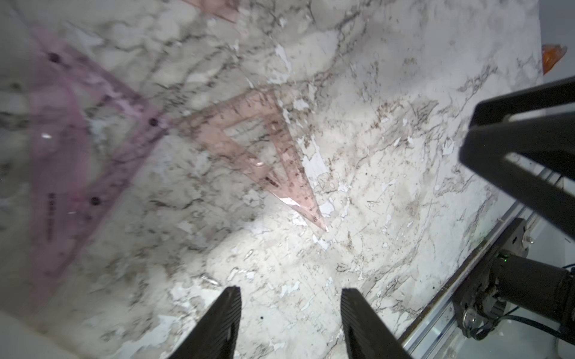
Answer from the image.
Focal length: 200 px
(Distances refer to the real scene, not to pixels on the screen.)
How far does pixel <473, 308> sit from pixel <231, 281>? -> About 33.3 cm apart.
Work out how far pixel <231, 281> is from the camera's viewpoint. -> 14.5 cm.
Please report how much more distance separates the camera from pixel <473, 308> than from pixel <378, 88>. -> Something like 8.5 cm.
